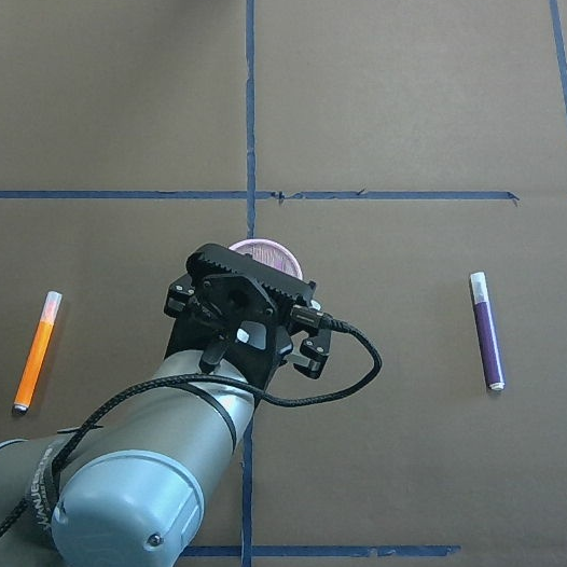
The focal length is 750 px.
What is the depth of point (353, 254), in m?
0.871
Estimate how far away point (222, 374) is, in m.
0.507
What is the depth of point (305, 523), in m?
0.765
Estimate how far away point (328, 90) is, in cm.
95.2
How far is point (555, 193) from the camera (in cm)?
90.2
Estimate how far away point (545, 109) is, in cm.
94.1
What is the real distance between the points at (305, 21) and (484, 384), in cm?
51.8
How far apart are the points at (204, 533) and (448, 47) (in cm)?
66.8
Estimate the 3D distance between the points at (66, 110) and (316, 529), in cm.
57.9
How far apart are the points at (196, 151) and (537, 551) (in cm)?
58.4
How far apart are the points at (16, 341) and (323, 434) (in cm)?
35.1
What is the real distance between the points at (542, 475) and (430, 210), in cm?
32.0
